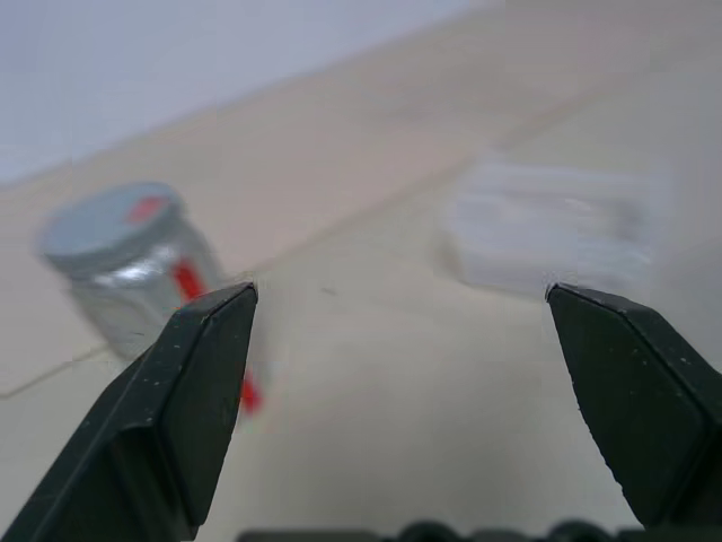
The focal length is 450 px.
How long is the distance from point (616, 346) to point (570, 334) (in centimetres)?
1.6

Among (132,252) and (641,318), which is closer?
(641,318)

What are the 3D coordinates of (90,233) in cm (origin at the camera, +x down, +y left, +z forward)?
(-1.4, 9.7, 15.9)

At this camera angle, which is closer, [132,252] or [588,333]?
[588,333]

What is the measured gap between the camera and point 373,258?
28.1cm

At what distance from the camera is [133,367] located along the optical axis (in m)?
0.067

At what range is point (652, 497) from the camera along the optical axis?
0.223 feet

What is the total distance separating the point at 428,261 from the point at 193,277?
0.142 m

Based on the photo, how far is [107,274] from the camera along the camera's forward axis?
0.156 m

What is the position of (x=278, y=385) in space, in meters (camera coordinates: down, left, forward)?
(0.055, 0.040, 0.217)

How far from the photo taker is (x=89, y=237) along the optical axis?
0.157 m

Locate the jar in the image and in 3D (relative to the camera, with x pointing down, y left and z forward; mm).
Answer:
[135, 271], at (0, 81, 159)

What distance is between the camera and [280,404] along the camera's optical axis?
20.7 centimetres

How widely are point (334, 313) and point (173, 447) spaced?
18.8 cm

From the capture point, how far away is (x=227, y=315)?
8.4 cm

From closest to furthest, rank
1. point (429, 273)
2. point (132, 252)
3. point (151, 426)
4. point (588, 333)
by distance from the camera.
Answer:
1. point (151, 426)
2. point (588, 333)
3. point (132, 252)
4. point (429, 273)

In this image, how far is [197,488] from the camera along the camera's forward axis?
0.069m
